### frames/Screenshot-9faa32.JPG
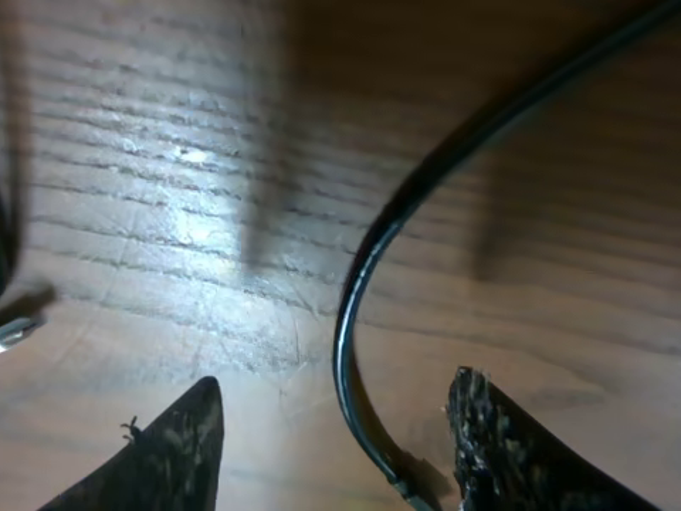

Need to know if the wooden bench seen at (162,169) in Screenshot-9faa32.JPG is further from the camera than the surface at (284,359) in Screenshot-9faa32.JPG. No
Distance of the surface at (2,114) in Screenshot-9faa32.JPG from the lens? 8.6 centimetres
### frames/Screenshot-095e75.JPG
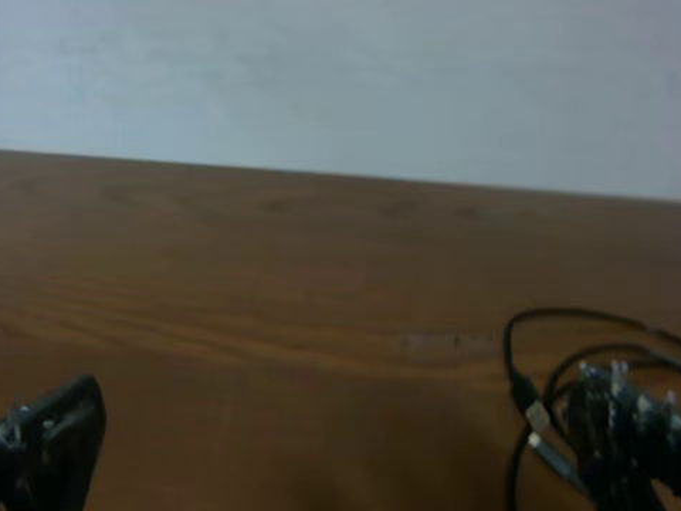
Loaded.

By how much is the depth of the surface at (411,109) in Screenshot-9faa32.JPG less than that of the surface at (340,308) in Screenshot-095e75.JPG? 29.3 centimetres
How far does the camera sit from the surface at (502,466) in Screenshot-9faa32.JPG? 7.7 centimetres
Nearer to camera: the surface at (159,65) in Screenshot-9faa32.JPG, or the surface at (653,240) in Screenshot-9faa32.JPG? The surface at (159,65) in Screenshot-9faa32.JPG
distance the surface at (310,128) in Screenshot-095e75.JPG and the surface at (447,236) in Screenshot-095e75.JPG 22.6 centimetres
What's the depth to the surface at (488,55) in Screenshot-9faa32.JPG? 8.4 centimetres
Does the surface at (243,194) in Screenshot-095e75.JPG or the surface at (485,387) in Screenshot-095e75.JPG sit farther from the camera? The surface at (243,194) in Screenshot-095e75.JPG
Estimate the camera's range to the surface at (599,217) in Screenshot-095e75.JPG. 54.5 centimetres
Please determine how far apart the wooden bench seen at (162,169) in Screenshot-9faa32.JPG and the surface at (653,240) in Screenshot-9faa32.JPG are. 11.1 centimetres
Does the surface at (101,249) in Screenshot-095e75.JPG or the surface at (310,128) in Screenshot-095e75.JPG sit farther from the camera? The surface at (310,128) in Screenshot-095e75.JPG
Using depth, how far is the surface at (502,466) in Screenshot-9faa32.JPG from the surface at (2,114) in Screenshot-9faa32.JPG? 11.2 centimetres
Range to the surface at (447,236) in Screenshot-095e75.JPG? 49.2 centimetres
